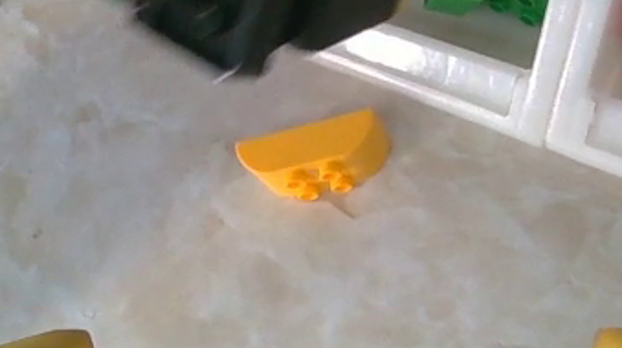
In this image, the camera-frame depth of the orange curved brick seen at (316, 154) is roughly 31 cm.
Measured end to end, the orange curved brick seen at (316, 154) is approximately 6 cm.
